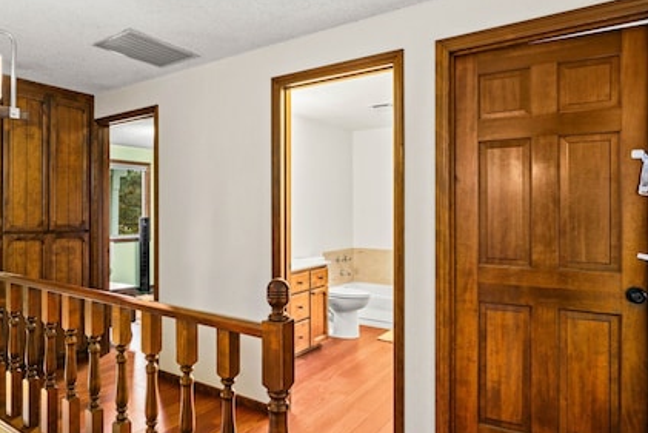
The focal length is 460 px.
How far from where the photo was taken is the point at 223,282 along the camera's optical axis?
334 cm

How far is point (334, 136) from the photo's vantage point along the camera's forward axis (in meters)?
5.80

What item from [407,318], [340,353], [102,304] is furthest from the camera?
[340,353]

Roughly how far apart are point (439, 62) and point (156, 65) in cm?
208

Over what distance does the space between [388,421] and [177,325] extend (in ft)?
5.63

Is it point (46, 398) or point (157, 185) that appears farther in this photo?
point (157, 185)

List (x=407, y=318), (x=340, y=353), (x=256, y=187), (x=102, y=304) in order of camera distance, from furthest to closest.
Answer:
(x=340, y=353), (x=256, y=187), (x=407, y=318), (x=102, y=304)

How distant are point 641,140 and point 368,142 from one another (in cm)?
400

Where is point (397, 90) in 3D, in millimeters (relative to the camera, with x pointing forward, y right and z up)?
(2611, 392, 694)

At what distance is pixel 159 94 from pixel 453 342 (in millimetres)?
2892

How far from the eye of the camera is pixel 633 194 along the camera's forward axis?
2150 mm

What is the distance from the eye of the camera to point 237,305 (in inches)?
129

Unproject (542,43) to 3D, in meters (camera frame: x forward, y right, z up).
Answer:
(2.31, 1.01, 0.81)

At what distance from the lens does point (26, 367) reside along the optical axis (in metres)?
2.49

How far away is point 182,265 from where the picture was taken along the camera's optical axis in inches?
141

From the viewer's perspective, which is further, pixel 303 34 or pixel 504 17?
pixel 303 34

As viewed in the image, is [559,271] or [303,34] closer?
[559,271]

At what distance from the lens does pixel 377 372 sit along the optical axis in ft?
12.7

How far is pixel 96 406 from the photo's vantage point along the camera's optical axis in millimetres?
2058

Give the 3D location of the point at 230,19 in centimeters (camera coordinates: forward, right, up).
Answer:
(264, -55, 114)

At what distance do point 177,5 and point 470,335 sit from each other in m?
2.31

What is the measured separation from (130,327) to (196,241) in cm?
152

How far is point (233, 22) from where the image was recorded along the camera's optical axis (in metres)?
2.68
